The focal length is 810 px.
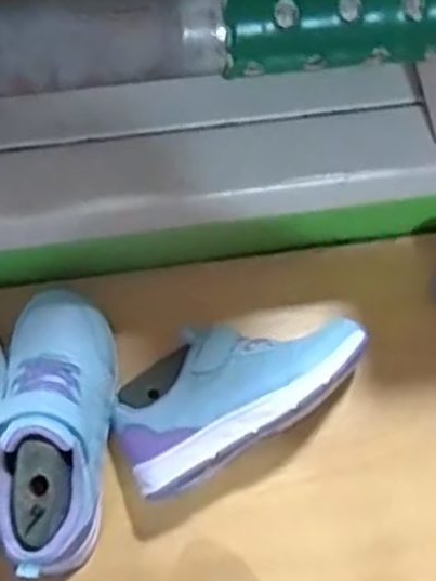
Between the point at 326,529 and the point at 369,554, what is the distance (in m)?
0.03

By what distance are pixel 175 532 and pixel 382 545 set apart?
143 mm

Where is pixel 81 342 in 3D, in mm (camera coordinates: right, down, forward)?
(-93, 34, 567)

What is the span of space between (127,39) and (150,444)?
266 mm

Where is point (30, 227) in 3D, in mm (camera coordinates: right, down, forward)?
(-122, -42, 530)

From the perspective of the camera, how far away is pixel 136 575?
1.877ft

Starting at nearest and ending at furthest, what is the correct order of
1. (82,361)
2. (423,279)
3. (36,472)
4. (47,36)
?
1. (47,36)
2. (36,472)
3. (82,361)
4. (423,279)

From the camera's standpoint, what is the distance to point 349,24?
418mm

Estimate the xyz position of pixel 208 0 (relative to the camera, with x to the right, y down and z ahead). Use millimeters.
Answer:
(-5, -155, 420)

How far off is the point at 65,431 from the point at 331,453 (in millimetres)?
198

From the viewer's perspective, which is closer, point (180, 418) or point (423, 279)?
point (180, 418)

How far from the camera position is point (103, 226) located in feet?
1.77

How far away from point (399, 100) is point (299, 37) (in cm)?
13.6

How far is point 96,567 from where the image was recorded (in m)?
0.57

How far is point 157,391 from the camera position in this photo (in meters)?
0.56

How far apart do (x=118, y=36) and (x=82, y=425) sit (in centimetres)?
25.1

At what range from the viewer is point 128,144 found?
0.52 metres

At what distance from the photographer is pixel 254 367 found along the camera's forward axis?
1.809 feet

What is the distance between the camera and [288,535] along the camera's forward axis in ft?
1.93

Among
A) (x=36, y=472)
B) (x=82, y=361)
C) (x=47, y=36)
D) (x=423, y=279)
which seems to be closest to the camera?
(x=47, y=36)

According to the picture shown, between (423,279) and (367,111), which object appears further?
(423,279)

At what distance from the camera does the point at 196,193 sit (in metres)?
0.53

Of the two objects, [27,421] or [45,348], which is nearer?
[27,421]
